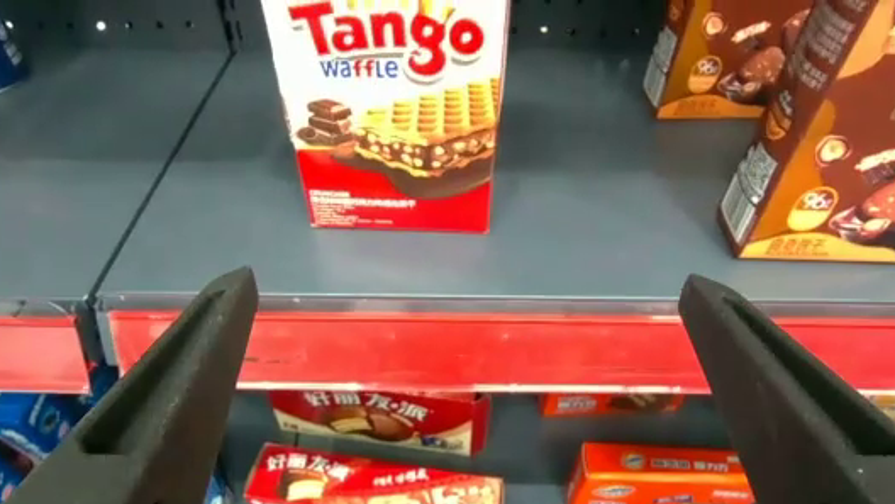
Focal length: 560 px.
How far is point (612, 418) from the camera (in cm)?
71.3
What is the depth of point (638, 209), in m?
0.342
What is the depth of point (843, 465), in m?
0.074
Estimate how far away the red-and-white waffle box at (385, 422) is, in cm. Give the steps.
Actual size ≈ 26.4 cm
Edges: (278, 420), (486, 424)
Size in pixels = √((486 − 278)² + (424 − 420)²) = 208 px
Depth = focal length × actual size / size in pixels = 560 × 26.4 / 208 = 71.1 cm
